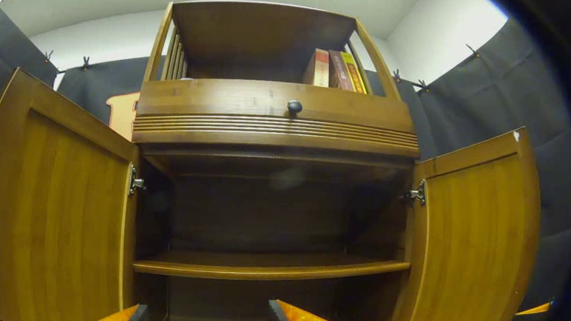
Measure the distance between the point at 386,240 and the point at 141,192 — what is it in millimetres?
563

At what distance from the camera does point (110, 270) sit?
265 millimetres

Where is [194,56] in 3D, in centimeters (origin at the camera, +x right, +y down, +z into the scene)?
(-32.0, -48.4, 86.9)

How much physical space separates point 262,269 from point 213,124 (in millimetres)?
298

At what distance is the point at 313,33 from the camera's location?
2.598 feet

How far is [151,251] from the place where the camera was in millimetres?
442

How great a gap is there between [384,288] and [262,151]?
1.534ft

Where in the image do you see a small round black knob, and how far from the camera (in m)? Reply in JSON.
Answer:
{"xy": [295, 107], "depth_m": 0.447}

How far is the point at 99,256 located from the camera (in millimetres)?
244

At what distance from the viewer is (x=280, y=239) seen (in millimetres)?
726

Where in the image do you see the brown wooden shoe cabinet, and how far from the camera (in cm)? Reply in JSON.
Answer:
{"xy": [273, 143], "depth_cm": 42.7}

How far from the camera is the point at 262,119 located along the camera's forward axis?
44.4cm

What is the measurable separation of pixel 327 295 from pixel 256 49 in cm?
102.7

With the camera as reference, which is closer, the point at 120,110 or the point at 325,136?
the point at 325,136

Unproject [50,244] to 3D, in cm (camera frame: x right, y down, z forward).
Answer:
(-23.5, 9.3, 15.5)

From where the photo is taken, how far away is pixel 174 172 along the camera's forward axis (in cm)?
56.4

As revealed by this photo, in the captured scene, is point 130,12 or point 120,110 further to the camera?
point 130,12

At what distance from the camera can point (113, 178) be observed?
0.986 ft

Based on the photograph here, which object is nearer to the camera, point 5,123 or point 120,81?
point 5,123
